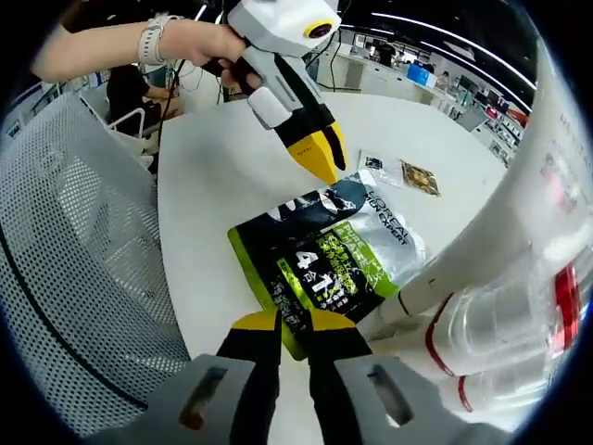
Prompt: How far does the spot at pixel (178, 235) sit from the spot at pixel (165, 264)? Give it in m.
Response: 0.029

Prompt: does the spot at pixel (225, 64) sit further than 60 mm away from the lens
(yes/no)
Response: Yes

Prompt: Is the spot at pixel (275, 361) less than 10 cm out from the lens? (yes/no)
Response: Yes

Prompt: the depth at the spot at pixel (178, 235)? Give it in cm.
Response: 14.8

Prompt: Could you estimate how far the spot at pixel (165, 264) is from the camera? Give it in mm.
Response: 131

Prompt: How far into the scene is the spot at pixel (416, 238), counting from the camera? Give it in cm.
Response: 16.7

